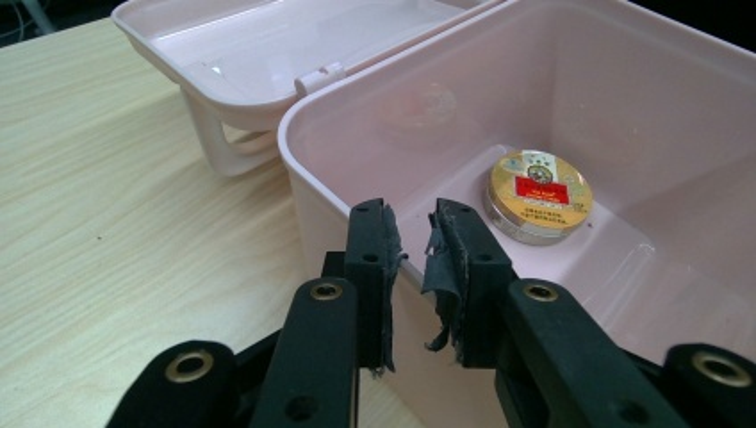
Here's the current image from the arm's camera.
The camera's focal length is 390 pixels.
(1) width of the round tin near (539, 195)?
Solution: Something like 0.067 m.
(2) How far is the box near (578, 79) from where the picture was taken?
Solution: I'd say 0.257 m.
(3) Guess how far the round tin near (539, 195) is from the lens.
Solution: The round tin near (539, 195) sits about 0.261 m away.
